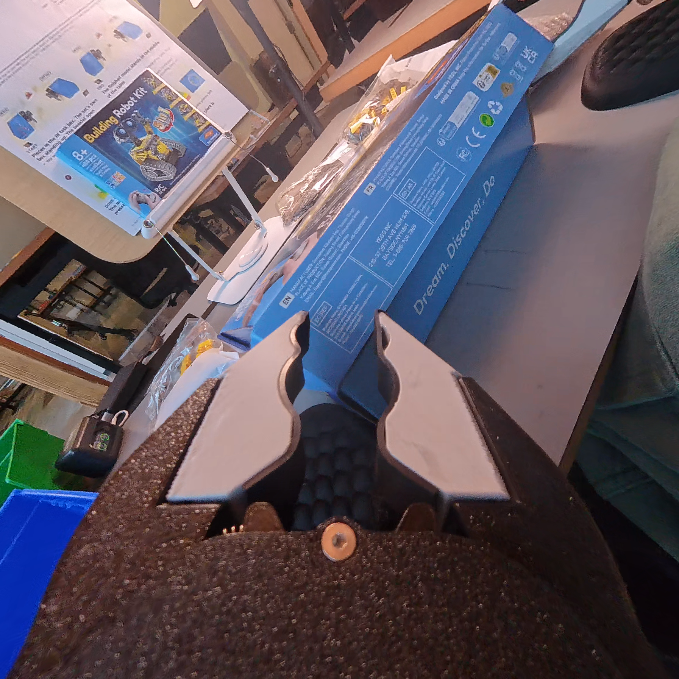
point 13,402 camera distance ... 487.4 centimeters
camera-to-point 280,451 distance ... 7.1 centimeters
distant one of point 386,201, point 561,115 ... point 561,115
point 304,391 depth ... 30.5 centimeters
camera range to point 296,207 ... 58.8 centimeters
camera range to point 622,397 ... 16.8 centimeters
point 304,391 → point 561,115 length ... 37.9 centimeters
